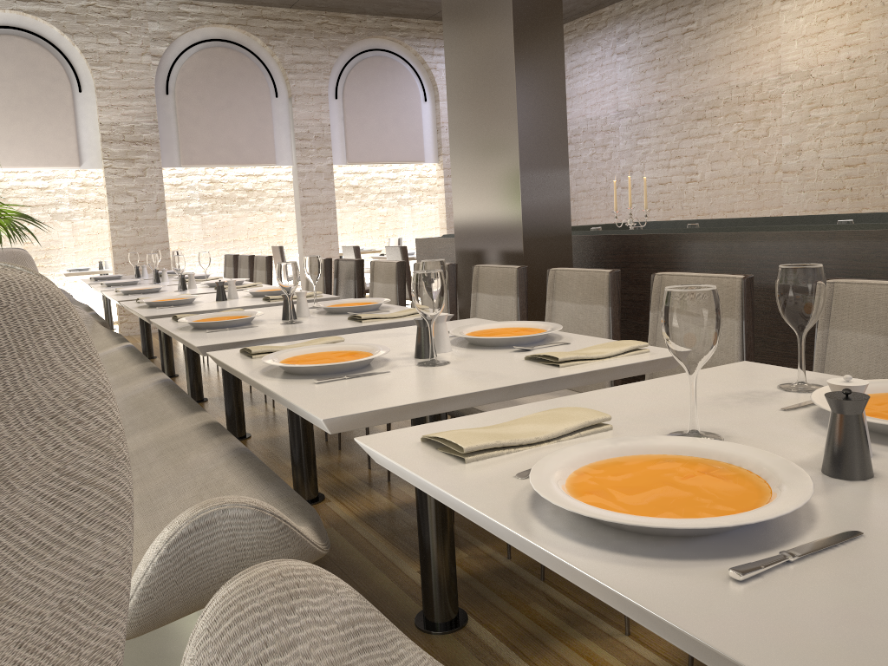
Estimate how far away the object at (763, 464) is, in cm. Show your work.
Opposite edges: (530, 483), (812, 483)
Real span ≈ 33.6 cm
Span in the image = 812 - 530 = 282 px
Focal length ≈ 770 px
Depth = focal length * real span / span in the image = 770 * 33.6 / 282 = 91.7 cm
